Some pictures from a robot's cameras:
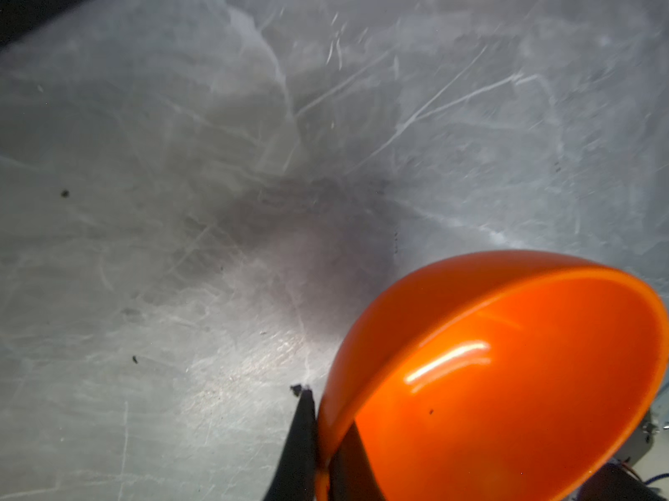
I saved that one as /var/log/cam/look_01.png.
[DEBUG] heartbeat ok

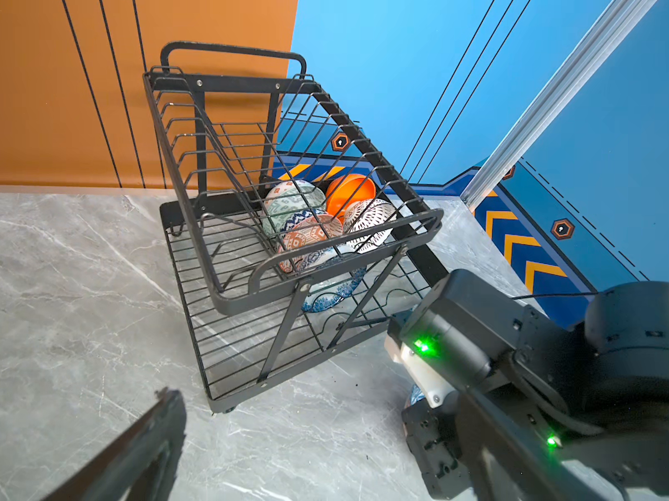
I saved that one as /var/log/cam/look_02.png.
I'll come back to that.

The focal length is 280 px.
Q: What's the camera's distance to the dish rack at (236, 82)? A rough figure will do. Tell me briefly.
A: Estimated at 329 millimeters.
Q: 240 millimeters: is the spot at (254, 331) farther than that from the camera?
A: yes
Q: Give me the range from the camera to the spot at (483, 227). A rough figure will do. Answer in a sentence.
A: It's 834 millimeters away.
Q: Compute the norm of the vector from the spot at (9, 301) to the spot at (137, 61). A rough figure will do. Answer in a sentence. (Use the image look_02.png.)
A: I get 335 millimeters.
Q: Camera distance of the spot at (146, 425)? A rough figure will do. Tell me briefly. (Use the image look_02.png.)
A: 71 millimeters or so.
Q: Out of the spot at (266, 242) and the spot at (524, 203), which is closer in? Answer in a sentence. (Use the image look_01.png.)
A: That would be the spot at (266, 242).
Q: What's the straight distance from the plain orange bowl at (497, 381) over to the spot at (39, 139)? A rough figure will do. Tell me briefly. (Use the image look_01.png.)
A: About 221 millimeters apart.
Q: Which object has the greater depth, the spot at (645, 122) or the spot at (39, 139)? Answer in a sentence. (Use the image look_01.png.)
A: The spot at (645, 122) is deeper.
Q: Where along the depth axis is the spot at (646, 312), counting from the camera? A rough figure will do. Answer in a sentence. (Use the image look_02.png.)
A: That's 151 millimeters.
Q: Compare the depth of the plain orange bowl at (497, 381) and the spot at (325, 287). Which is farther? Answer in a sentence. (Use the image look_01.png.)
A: The spot at (325, 287), it's more distant.
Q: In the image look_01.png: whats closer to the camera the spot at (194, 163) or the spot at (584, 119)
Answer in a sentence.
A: That would be the spot at (194, 163).
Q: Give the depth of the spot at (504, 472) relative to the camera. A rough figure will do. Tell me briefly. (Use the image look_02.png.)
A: Approximately 82 millimeters.
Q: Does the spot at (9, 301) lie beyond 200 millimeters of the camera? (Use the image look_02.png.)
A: yes
